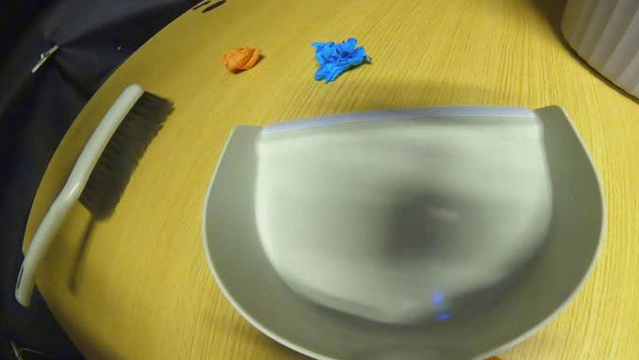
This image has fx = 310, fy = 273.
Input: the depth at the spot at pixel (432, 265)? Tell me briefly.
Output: The depth is 0.140 meters.
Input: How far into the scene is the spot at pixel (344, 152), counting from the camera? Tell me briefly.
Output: 0.184 meters.
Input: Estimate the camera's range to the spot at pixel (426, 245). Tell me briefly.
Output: Estimated at 0.147 meters.
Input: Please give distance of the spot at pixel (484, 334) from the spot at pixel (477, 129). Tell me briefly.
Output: Just about 0.132 meters.
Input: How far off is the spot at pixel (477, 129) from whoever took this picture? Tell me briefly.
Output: Somewhere near 0.159 meters.
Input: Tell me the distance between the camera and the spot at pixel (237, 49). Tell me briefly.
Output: That's 0.278 meters.
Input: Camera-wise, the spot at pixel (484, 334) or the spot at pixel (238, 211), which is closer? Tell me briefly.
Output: The spot at pixel (484, 334), it seems.
